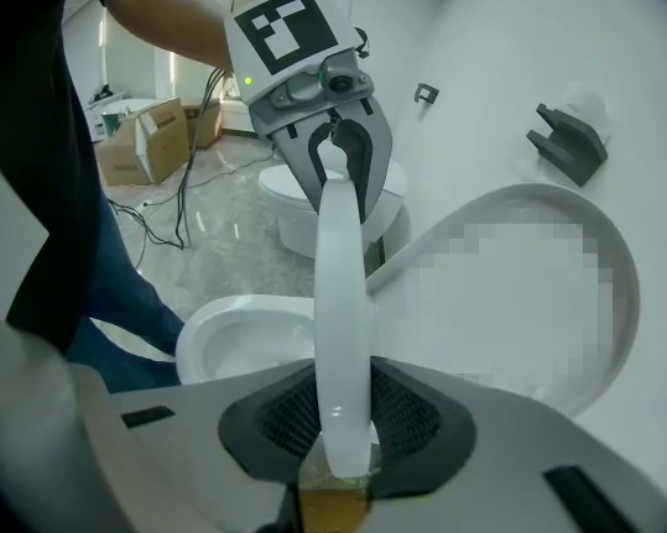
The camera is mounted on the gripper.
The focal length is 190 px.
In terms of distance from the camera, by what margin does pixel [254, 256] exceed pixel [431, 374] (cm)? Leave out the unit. 99.8
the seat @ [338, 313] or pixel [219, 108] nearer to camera seat @ [338, 313]
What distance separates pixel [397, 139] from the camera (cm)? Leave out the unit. 140.0
